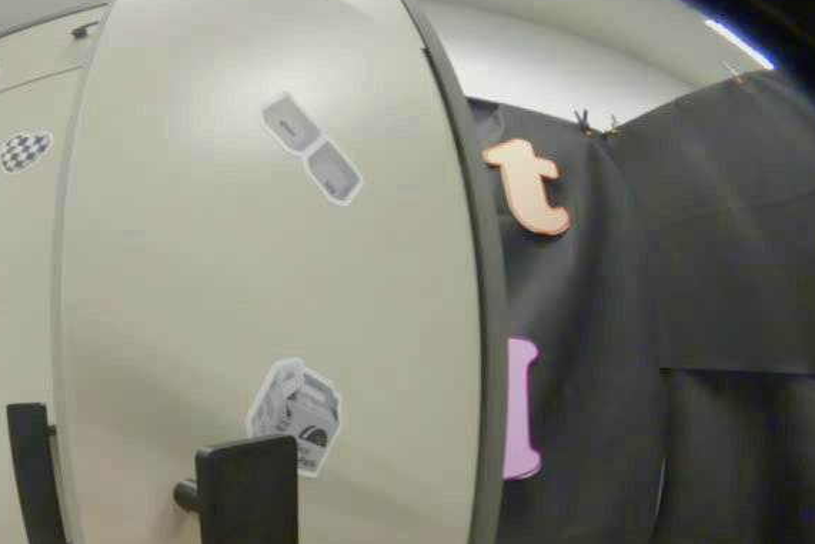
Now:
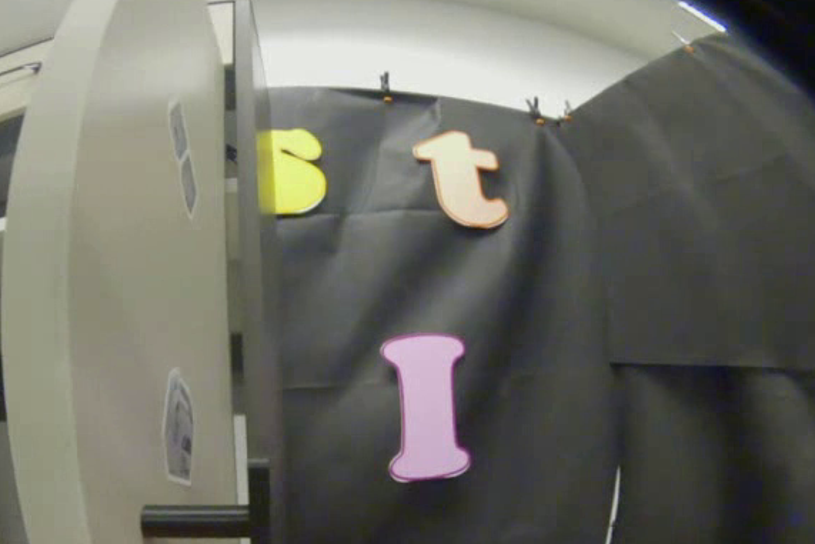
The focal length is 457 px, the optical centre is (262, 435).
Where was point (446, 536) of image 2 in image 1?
[513, 535]
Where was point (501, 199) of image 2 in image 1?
[563, 207]
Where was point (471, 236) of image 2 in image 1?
[539, 241]
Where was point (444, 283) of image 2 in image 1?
[516, 286]
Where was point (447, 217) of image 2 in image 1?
[517, 222]
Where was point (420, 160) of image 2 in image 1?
[490, 165]
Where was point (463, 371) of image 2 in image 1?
[535, 374]
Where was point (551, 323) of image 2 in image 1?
[609, 328]
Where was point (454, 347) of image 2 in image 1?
[529, 350]
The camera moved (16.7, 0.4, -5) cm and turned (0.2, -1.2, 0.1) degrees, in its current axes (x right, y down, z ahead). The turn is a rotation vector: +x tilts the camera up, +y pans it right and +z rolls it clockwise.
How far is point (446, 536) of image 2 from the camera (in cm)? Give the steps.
Match in image 1: (513, 535)
Lens distortion: too large to triangulate
Depth by eye ≈ 89.1 cm
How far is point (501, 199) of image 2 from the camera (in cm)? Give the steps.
Match in image 1: (563, 207)
Lens distortion: too large to triangulate
Depth by eye ≈ 78.6 cm
